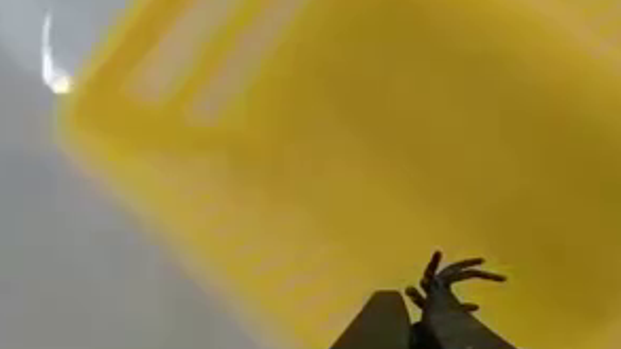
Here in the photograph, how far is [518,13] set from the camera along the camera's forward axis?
18.8cm

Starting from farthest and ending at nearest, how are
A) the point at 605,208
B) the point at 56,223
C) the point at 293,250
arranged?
the point at 56,223 → the point at 293,250 → the point at 605,208

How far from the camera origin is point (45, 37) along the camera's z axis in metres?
0.243

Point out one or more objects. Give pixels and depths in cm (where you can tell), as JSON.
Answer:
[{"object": "yellow basket", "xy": [535, 136], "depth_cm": 19.0}, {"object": "tiny black spider trinket", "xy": [450, 282]}]

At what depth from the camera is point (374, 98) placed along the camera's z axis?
0.204m

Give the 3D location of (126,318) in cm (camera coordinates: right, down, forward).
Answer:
(-5.9, 4.7, 22.5)

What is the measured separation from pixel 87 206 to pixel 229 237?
7.0 centimetres

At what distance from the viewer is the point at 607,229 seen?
0.181 metres

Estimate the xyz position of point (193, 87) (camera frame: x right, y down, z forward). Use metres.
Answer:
(-0.033, -0.024, 0.201)

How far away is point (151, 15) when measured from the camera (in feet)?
0.574

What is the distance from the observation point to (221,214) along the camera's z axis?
0.636ft

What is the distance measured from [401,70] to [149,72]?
0.232ft

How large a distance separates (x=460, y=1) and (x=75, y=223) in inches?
5.57

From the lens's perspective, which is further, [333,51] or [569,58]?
[333,51]

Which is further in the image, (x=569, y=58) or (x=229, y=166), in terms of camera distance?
(x=229, y=166)

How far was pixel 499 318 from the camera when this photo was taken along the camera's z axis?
188 millimetres

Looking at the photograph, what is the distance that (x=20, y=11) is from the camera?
0.247 metres
